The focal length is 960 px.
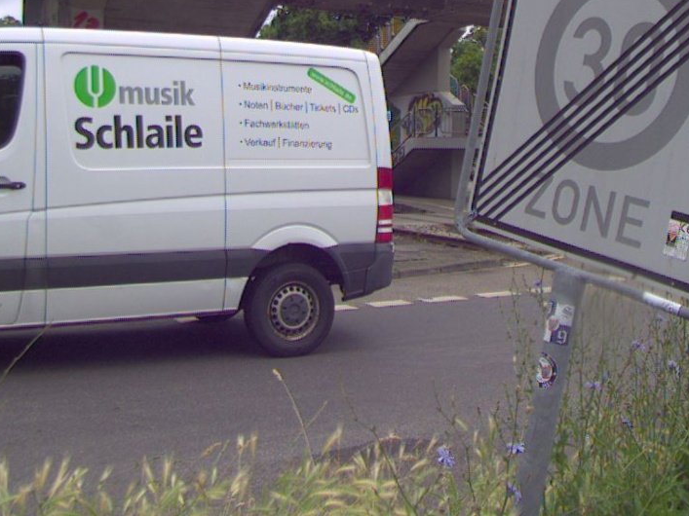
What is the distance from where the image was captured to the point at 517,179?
2637 millimetres

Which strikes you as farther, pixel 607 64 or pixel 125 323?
pixel 125 323

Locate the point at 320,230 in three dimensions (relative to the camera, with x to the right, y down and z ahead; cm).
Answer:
(-19, -21, 740)

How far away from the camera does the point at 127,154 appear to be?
22.0ft

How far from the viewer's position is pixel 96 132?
648cm

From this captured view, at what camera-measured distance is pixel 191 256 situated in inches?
273

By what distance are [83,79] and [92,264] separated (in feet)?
4.01

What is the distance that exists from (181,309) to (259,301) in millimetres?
586

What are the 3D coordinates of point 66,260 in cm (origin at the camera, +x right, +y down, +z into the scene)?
(-187, 1, 650)

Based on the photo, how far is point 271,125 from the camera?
23.7 feet

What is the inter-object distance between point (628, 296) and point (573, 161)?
796 centimetres

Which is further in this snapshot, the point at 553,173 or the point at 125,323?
the point at 125,323

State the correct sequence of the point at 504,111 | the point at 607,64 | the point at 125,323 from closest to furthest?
the point at 607,64
the point at 504,111
the point at 125,323

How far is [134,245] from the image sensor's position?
6809 mm

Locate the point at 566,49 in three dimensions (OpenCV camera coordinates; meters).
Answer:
(0.59, -0.53, 2.50)

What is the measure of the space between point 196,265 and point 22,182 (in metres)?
1.34

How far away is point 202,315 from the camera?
8.82 m

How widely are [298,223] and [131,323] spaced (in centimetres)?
191

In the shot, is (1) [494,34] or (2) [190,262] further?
(2) [190,262]

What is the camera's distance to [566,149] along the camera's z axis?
250 cm

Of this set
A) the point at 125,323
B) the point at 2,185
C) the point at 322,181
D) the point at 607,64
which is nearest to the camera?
the point at 607,64

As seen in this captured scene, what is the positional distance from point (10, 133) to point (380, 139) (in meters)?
2.81

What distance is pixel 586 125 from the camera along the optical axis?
2.47 m
